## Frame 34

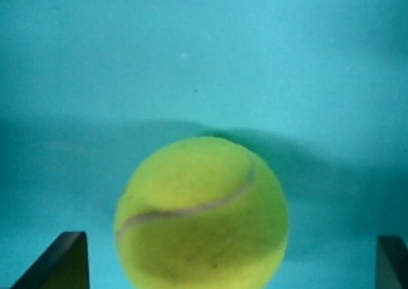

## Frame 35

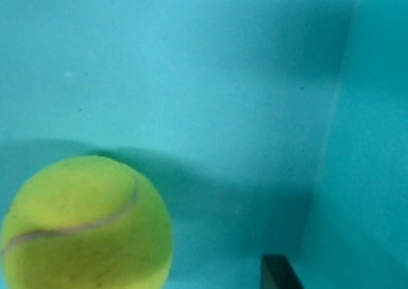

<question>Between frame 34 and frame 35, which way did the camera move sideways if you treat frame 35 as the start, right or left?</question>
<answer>Left.</answer>
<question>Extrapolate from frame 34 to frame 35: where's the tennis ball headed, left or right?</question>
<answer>Left.</answer>
